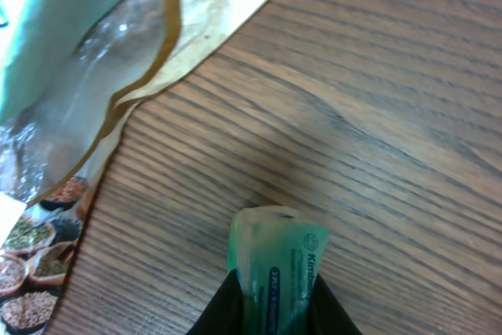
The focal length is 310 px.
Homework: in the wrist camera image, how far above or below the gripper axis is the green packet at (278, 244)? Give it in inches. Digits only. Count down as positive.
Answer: -1.0
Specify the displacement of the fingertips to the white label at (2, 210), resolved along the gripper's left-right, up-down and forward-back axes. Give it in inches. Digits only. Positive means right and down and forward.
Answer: (-3.5, -0.8, 0.5)
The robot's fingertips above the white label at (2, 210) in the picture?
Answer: no
